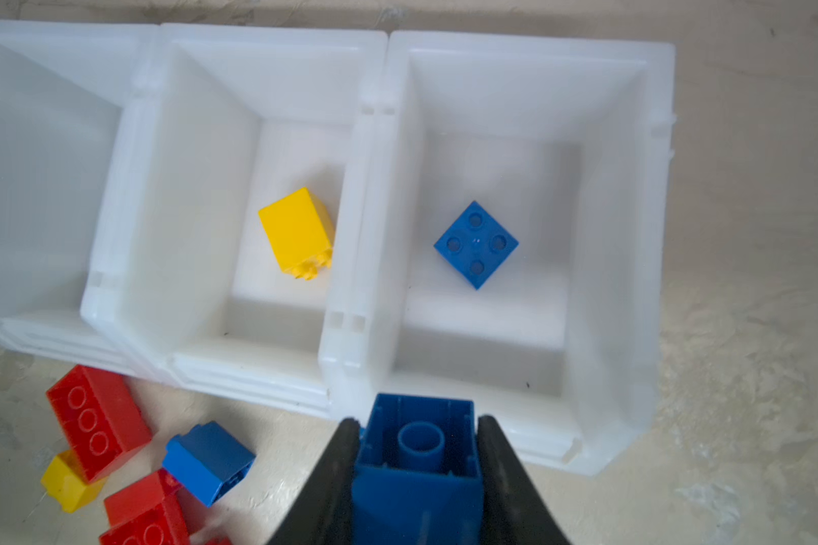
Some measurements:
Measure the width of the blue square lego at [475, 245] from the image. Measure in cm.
3.2 cm
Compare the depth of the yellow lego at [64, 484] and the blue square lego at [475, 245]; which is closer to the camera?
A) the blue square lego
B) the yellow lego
A)
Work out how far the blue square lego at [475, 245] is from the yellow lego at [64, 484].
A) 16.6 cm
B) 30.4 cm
B)
